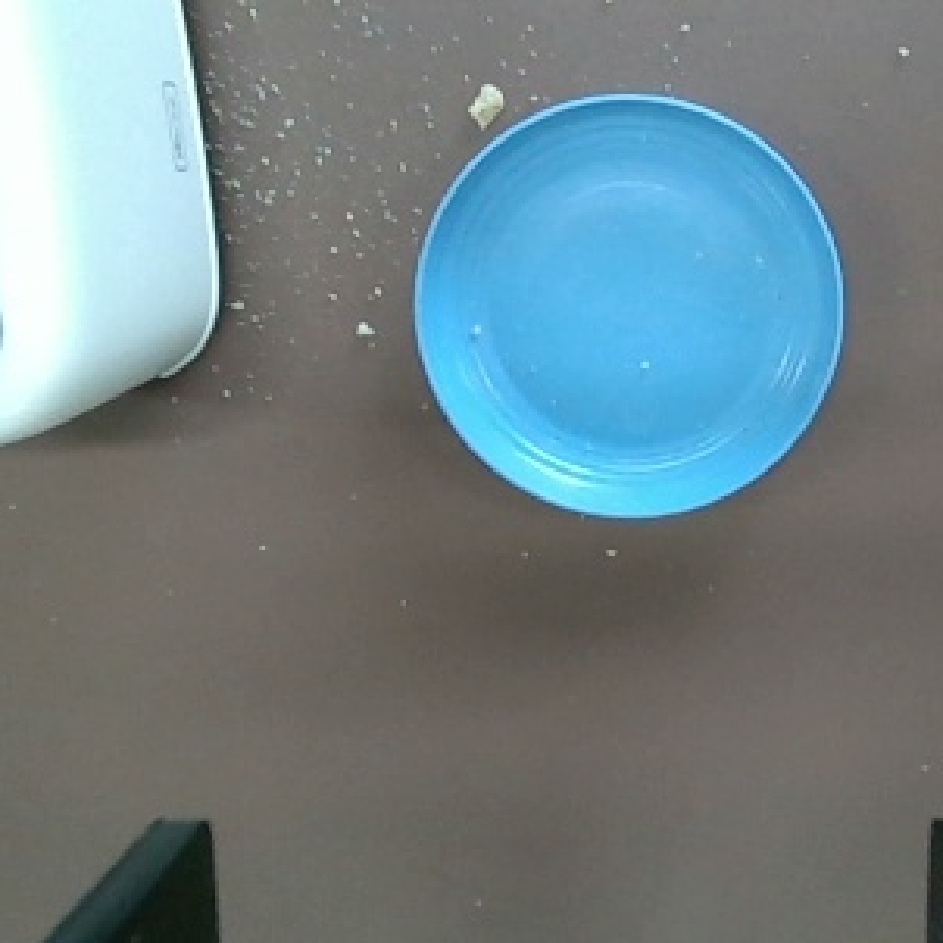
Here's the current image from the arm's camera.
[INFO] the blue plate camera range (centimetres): 57.4
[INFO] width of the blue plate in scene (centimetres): 19.6
